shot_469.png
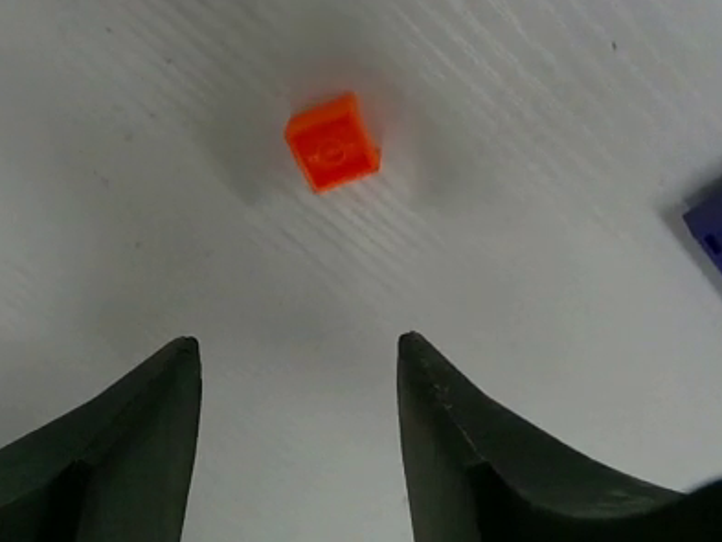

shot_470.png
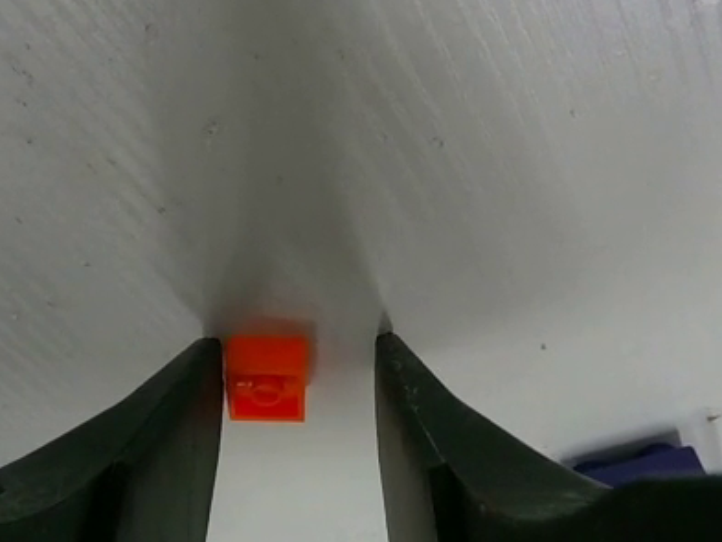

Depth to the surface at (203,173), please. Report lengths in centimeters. ~12.3 centimetres
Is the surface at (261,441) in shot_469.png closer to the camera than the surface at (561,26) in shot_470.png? No
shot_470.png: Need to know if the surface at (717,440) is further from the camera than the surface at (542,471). Yes
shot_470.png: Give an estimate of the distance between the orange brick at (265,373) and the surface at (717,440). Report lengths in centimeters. ~10.9 centimetres
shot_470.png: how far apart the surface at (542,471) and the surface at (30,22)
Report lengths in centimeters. ~9.4 centimetres
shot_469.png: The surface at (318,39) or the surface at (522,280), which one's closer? The surface at (318,39)
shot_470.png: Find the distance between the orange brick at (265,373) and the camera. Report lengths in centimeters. ~14.3 centimetres
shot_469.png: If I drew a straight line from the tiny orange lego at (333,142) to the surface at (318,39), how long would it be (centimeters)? ~2.2 centimetres
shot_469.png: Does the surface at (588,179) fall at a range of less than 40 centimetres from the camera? Yes
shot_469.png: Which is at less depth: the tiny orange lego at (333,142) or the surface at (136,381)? The surface at (136,381)
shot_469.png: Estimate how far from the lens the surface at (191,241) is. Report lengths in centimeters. ~18.2 centimetres
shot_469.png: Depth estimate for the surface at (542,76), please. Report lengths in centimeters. ~15.2 centimetres
